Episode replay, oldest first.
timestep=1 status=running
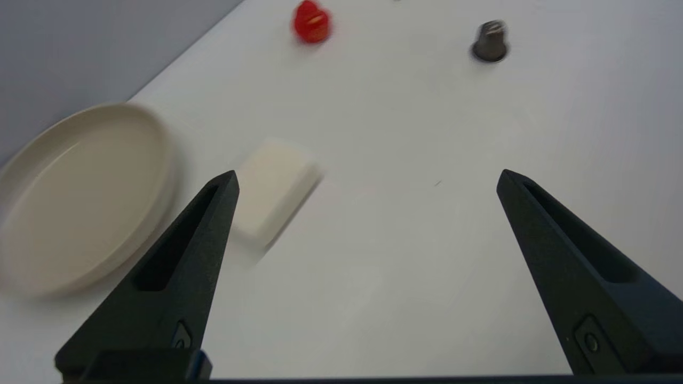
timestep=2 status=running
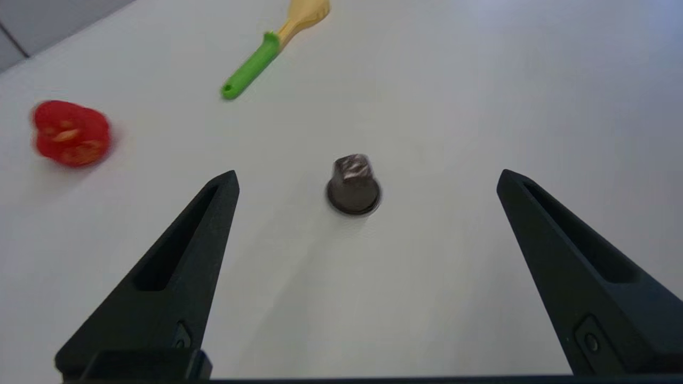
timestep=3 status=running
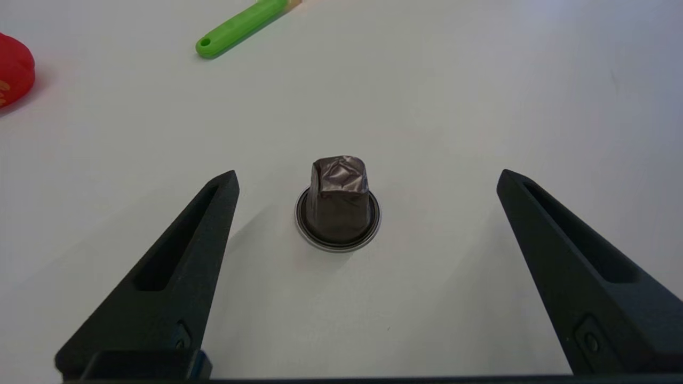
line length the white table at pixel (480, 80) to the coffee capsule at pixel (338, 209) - 5 inches
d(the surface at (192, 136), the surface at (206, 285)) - 4 inches
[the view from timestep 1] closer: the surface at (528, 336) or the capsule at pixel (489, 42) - the surface at (528, 336)
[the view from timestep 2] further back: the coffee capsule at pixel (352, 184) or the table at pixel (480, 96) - the table
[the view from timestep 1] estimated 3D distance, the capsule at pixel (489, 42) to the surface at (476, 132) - 4 inches
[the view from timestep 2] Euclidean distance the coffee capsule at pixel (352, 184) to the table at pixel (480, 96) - 6 inches
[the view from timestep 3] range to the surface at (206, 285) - 4 inches
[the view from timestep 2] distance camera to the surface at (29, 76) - 12 inches
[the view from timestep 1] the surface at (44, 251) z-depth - 13 inches
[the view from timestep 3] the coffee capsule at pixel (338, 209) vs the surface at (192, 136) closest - the coffee capsule at pixel (338, 209)
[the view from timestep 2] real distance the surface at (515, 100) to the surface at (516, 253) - 5 inches
